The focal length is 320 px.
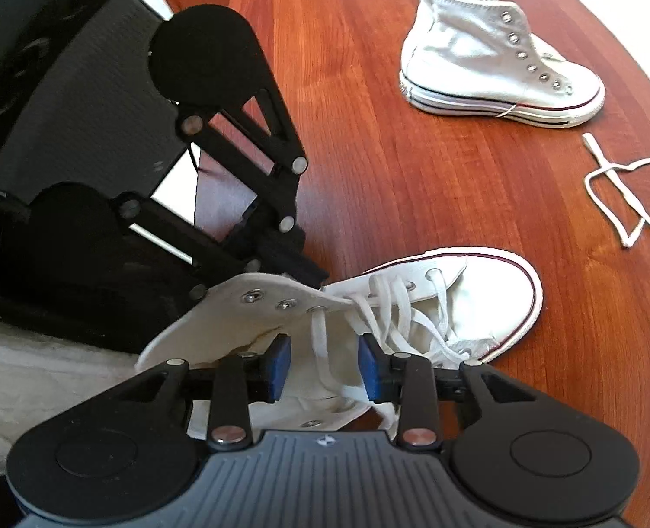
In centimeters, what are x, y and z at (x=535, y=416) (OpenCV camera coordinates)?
(4.5, 3.2, 5.3)

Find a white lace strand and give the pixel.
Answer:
[319,343]

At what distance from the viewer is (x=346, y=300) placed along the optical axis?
163 mm

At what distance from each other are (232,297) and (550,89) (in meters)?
0.33

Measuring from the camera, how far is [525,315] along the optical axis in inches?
7.15

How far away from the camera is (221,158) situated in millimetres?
114

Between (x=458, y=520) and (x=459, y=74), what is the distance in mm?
305

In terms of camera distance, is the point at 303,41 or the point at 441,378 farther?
the point at 303,41

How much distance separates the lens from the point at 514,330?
0.599 ft

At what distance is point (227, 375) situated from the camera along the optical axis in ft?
0.27

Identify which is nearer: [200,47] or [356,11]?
[200,47]

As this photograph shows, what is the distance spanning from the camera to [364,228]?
264 mm

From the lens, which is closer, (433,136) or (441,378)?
(441,378)

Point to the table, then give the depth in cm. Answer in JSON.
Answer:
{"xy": [390, 178], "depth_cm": 27.2}

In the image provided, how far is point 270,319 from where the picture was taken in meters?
0.16

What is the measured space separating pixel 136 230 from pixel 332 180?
0.657ft

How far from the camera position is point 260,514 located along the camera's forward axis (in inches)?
1.35

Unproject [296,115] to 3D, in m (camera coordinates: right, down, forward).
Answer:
(-0.029, -0.154, 0.312)

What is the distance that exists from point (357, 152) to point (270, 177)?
179 millimetres

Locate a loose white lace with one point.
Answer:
[620, 196]
